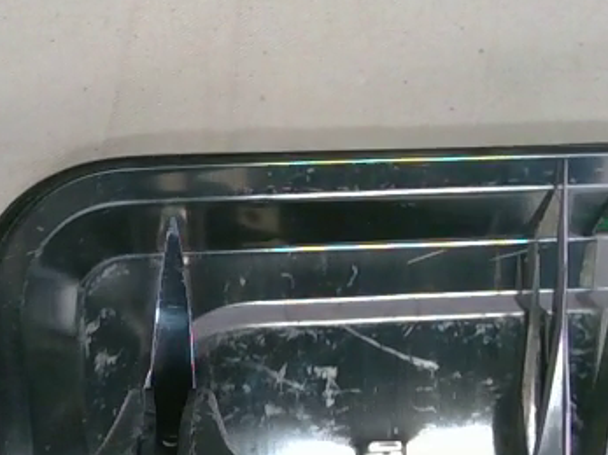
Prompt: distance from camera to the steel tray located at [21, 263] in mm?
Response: 146

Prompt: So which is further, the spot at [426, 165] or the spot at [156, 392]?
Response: spot at [426, 165]

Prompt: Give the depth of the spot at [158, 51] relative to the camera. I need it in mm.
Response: 154

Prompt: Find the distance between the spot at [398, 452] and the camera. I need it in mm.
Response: 166

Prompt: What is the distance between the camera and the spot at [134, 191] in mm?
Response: 151

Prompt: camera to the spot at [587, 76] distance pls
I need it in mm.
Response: 171

